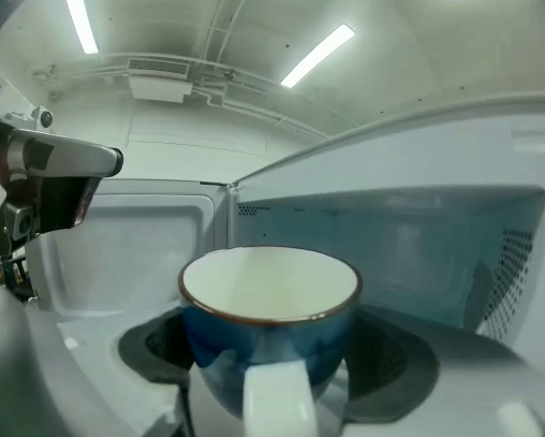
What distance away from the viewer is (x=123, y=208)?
0.599ft

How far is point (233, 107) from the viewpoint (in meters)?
2.522

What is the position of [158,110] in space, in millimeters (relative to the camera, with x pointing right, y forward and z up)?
(-2108, 2312, 2024)

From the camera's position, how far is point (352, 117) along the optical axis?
160.26 inches

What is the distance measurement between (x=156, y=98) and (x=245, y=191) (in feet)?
11.149

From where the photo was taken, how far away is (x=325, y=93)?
322.6 cm

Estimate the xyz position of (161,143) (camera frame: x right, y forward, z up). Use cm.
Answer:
(-197.8, 242.0, 135.3)

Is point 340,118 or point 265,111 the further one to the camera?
point 340,118

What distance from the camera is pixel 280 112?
10.921 feet

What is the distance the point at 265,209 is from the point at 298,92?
3072 millimetres

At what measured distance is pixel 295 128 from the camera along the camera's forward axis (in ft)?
10.513

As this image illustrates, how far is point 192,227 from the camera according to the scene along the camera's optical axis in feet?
0.772

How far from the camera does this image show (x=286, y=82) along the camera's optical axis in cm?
195.5

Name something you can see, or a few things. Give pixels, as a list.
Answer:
- blue cup (270, 308)
- open microwave (442, 238)

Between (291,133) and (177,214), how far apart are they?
407.2 centimetres

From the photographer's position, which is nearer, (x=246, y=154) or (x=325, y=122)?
(x=246, y=154)

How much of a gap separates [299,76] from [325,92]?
1891mm
